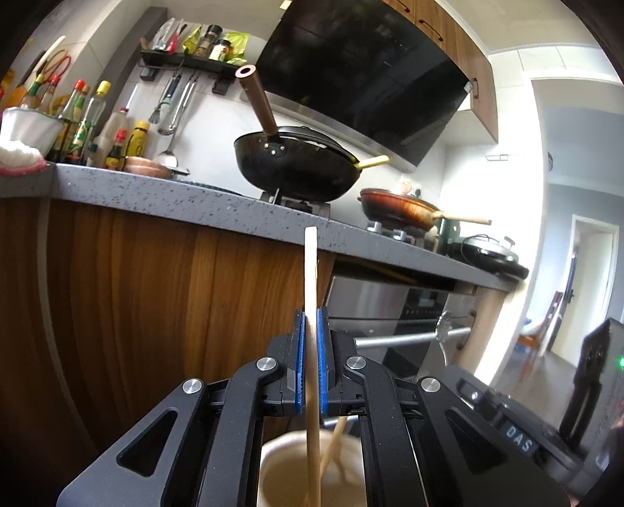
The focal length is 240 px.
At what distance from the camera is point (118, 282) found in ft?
0.803

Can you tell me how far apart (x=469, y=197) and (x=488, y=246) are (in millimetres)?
501

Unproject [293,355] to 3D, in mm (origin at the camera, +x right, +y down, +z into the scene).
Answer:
(-7, 37, 84)

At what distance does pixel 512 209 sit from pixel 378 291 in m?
1.000

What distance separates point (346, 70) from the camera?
2.270ft

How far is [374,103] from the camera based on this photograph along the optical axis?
0.812 meters

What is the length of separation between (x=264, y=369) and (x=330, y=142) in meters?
0.519

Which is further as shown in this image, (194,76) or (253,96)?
(194,76)

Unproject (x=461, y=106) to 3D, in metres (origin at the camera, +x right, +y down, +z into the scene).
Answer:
(0.729, -0.737, 0.829)

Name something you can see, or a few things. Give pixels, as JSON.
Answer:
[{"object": "pale wooden chopstick", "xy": [311, 281]}, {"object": "cream ceramic holder", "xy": [273, 464]}]

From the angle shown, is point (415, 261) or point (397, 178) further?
point (397, 178)

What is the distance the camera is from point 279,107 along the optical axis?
2.514ft

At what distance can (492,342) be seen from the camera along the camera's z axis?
2.855 ft

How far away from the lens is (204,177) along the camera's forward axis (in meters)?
0.758

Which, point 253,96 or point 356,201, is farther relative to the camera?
point 356,201

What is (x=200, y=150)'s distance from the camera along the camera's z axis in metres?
0.726

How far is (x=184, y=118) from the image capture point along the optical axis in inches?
26.11

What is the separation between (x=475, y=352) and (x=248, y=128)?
51.62 inches
